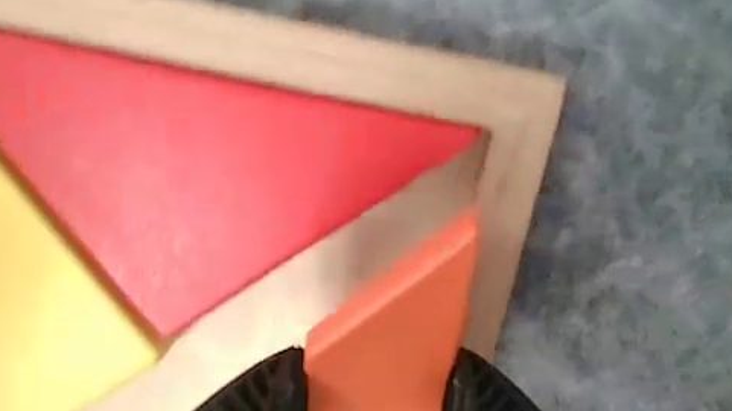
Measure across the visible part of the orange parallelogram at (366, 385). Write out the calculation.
Real size ≈ 2.3 cm
Edges: (305, 373), (442, 401)
Size in pixels = √((442 - 305)² + (401 - 373)²) = 140 px
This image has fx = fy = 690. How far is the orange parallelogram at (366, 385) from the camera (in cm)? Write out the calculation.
Distance from the camera = focal length · real size / size in pixels = 690 · 2.3 / 140 = 11.3 cm
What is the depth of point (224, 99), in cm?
11.5
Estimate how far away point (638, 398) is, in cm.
14.3
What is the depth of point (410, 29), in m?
0.12
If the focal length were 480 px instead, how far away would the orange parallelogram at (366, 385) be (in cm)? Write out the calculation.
Distance from the camera = focal length · real size / size in pixels = 480 · 2.3 / 140 = 7.9 cm
